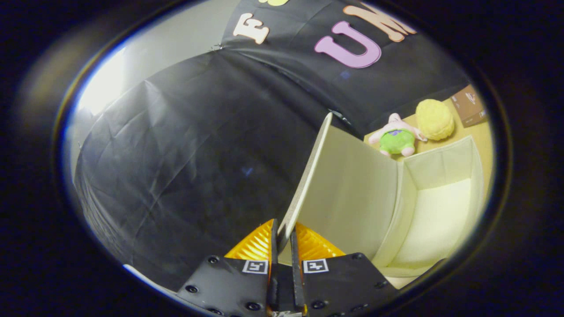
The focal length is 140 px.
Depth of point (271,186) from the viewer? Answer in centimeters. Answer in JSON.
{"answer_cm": 53.5}
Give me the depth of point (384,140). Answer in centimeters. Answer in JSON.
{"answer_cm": 44.6}
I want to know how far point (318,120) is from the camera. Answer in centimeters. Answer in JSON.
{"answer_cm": 76.5}
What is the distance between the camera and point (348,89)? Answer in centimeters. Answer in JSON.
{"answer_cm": 69.0}
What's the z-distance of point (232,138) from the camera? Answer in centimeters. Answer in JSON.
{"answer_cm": 52.6}
